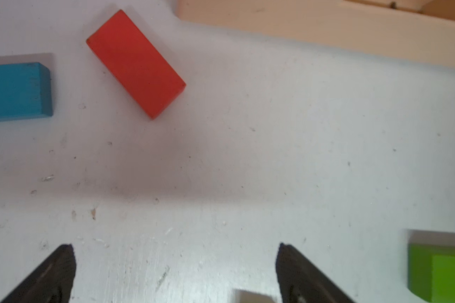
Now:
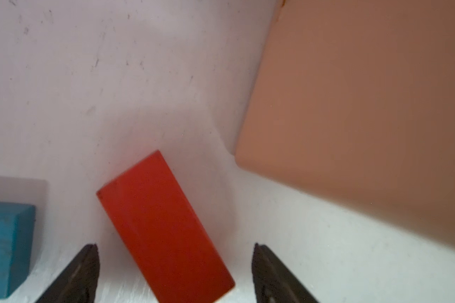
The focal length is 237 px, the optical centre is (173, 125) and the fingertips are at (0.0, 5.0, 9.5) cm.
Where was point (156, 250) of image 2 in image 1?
[129, 68]
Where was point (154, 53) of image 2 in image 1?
out of view
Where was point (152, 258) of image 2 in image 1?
[127, 73]
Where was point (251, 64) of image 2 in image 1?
out of view
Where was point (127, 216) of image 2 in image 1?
[108, 49]
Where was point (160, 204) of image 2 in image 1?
[128, 40]
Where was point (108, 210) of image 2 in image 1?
[95, 50]
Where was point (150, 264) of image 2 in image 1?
[126, 76]
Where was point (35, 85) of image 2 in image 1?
out of view
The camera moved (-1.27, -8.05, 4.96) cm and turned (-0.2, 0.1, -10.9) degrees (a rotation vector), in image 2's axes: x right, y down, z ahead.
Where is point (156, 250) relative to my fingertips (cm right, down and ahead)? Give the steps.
In image 1: (129, 68)
Lens distortion: small
With the camera's turn undone = (129, 68) rotated by (0.2, -0.1, 10.9) degrees = (140, 60)
Shift in y = 60 − 250 = -190 px
Pixels from centre = 60 − 125 = -65 px
Depth = (focal length × move down − pixels from centre × move ahead) ÷ shift = (237 × (-8.05) − (-65) × 4.96) ÷ (-190) = (-1907.85 − (-322.4)) ÷ (-190) = -1585.45 ÷ (-190) = 8.3 cm
Right of the camera ≈ -0.6 cm
Down from the camera ≈ 4.2 cm
From the fingertips = (right, down, depth) − fingertips = (-0.6, 4.2, 8.3) − (0.0, 5.0, 9.5) = (-0.6, -0.8, -1.2) cm
Between the fingers? maybe
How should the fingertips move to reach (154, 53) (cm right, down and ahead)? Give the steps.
In image 1: out of view, so can't triangulate
Depth ≈ 10.9 cm
Right of the camera ≈ -0.9 cm
Down from the camera ≈ -3.1 cm
From the fingertips = (right, down, depth) − fingertips = (-0.9, -3.1, 10.9) − (0.0, 5.0, 9.5) = (-0.9, -8.1, 1.4) cm
Between the fingers? no
